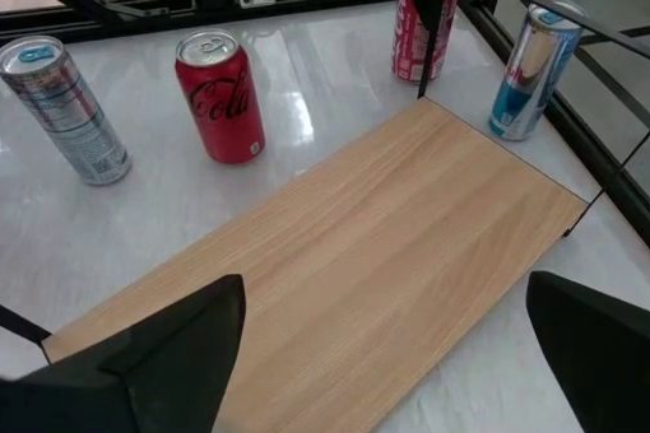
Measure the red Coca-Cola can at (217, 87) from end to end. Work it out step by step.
Real size ≈ 12.7 cm
Edges: (203, 31), (236, 162)
Size in the image = √((236 - 203)² + (162 - 31)²) = 135 px
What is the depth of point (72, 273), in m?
0.376
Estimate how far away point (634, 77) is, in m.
1.919
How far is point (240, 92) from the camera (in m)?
0.378
